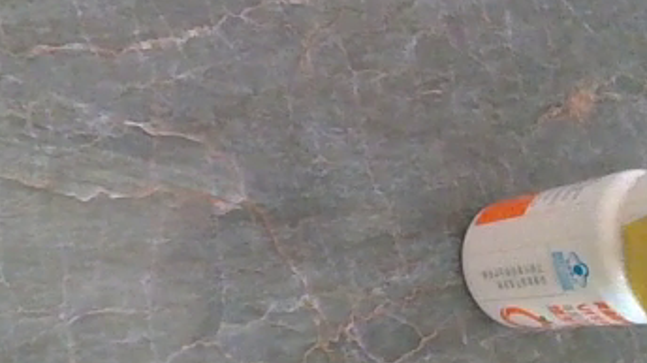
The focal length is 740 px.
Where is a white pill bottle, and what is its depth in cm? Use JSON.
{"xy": [544, 268], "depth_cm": 21.8}
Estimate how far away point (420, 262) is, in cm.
24.7
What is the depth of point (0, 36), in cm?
20.4
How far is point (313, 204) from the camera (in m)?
0.23
